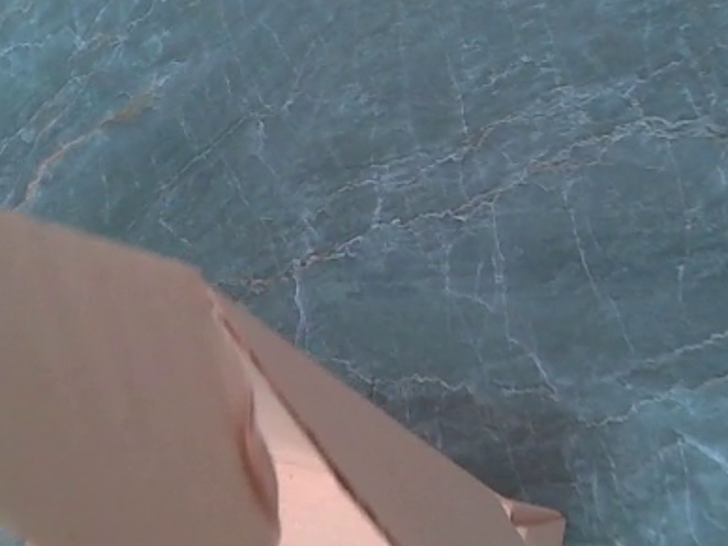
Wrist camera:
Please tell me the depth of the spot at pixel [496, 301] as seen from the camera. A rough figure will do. 0.21m
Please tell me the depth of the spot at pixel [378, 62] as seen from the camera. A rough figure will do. 0.25m
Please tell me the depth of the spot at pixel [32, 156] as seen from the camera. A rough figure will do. 0.34m
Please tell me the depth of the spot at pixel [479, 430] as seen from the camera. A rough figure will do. 0.20m
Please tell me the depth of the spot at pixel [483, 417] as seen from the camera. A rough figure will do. 0.20m
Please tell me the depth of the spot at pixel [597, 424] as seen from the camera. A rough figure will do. 0.18m
